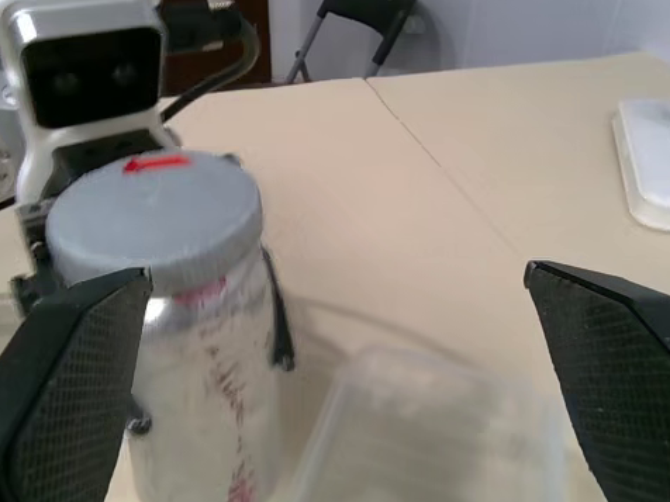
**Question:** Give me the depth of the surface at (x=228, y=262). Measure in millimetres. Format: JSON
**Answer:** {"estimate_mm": 132}

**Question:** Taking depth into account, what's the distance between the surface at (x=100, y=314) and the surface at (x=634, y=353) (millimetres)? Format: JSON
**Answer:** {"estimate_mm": 72}

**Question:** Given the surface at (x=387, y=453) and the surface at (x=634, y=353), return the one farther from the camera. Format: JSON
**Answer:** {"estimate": "surface at (x=387, y=453)"}

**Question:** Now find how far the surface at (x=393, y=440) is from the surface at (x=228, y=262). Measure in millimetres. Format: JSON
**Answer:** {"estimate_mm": 194}

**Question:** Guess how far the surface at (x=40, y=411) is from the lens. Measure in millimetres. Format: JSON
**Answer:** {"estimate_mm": 59}

